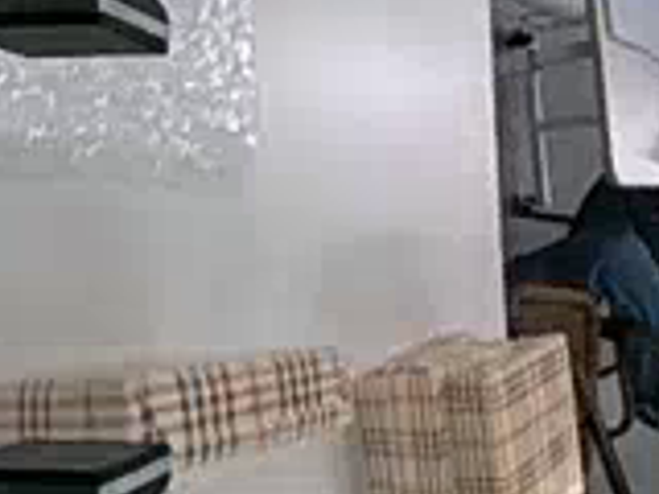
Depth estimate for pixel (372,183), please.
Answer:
I'd say 56.6 centimeters.
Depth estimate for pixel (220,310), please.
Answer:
I'd say 46.0 centimeters.
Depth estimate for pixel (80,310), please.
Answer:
I'd say 40.1 centimeters.
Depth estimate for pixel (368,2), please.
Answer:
I'd say 58.0 centimeters.
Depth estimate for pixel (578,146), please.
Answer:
I'd say 272.2 centimeters.
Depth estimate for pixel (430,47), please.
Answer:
I'd say 63.3 centimeters.
